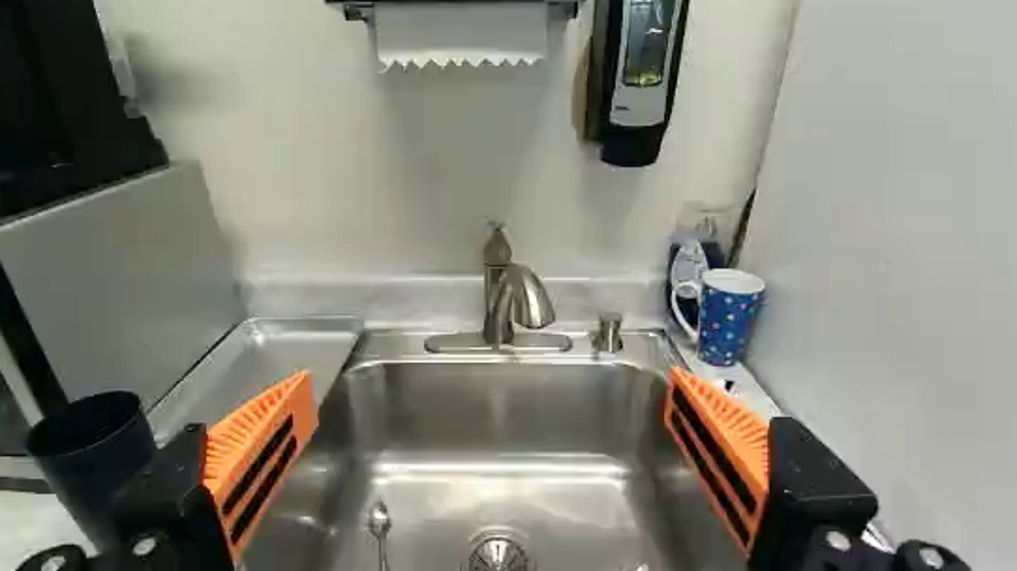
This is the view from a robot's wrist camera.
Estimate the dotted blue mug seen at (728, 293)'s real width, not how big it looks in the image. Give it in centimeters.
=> ~13.6cm.
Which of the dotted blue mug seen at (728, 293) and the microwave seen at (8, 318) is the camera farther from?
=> The dotted blue mug.
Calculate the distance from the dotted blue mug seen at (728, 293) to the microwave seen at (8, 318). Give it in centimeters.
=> ~86.5cm.
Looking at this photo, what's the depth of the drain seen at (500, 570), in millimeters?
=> ~665mm.
